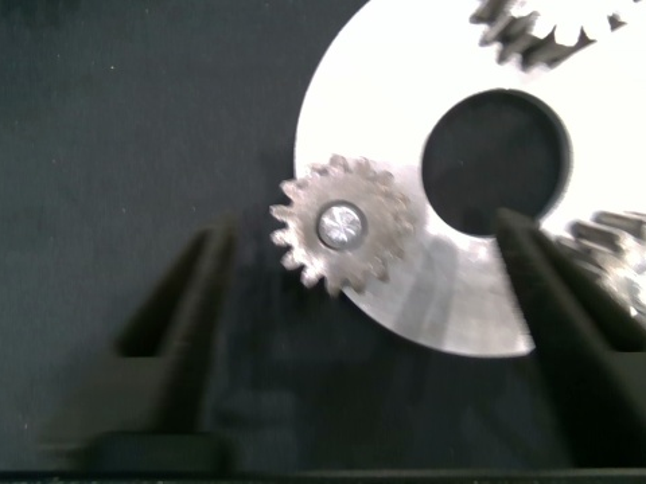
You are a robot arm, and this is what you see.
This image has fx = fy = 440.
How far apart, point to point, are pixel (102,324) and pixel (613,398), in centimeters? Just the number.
18.0
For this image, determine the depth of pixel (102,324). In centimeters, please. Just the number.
18.3
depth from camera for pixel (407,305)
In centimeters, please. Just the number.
16.1
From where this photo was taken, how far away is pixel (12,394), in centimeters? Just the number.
19.4
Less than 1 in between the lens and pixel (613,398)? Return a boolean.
false
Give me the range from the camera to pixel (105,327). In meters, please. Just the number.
0.184
